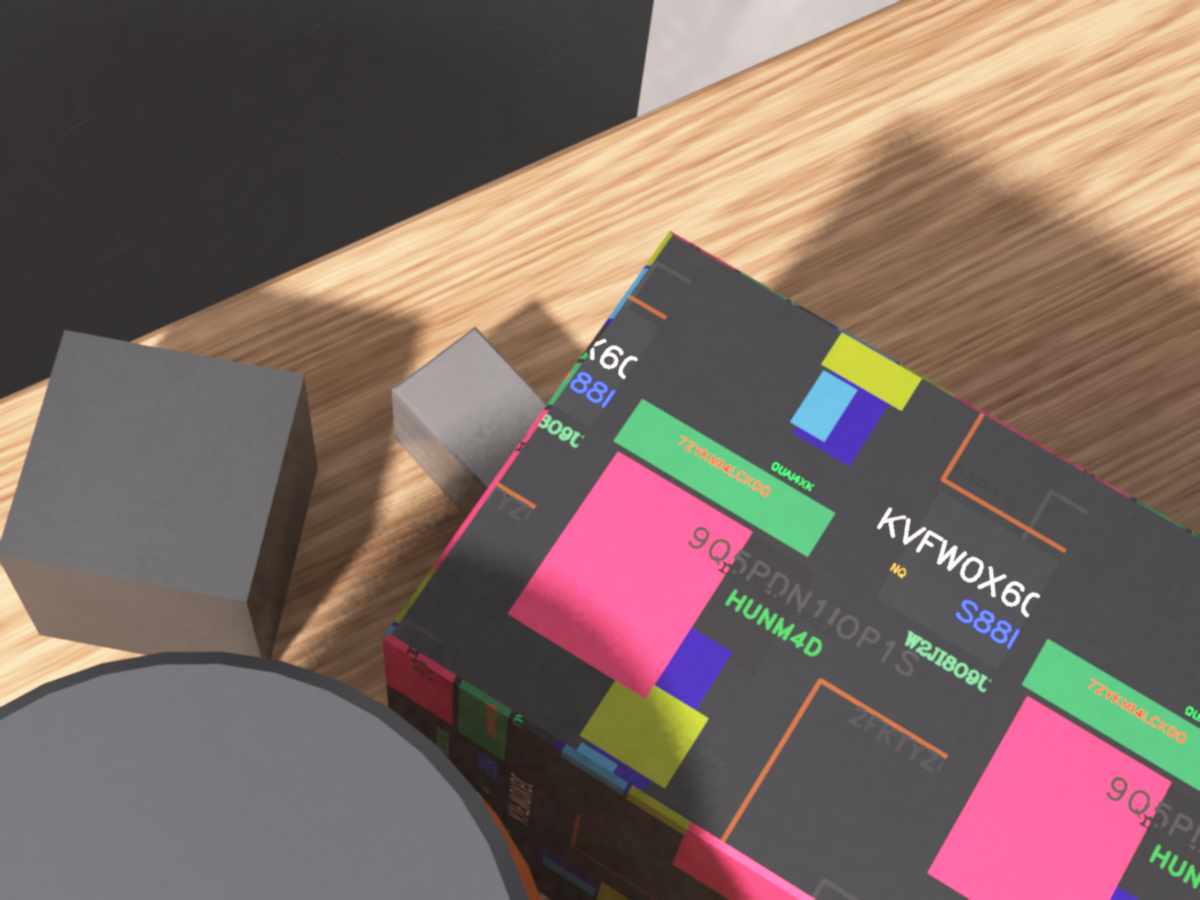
Question: depth from camera for the surface at (627,780)
1: 29 millimetres 2: 125 millimetres 3: 262 millimetres 4: 60 millimetres
Answer: 3

Question: depth of the block at (161,500)
1: 320 millimetres 2: 657 millimetres
Answer: 1

Question: Which is nearest the camera out of the surface at (262,729) and the surface at (589,405)?
1: the surface at (262,729) 2: the surface at (589,405)
Answer: 1

Question: am i right that the surface at (1147,625) is further from camera than the surface at (307,651)
1: No 2: Yes
Answer: 1

Question: How far apart, point to point, are the surface at (589,405) and the block at (161,500)?
1: 9 millimetres 2: 37 millimetres 3: 75 millimetres 4: 18 millimetres
Answer: 3

Question: Give me the direct distance from the surface at (627,780) to the surface at (262,729).
1: 53 millimetres 2: 24 millimetres 3: 79 millimetres 4: 36 millimetres
Answer: 1

Question: What distance separates the surface at (752,297) from the surface at (1147,625)?
1: 65 millimetres 2: 123 millimetres 3: 232 millimetres
Answer: 1

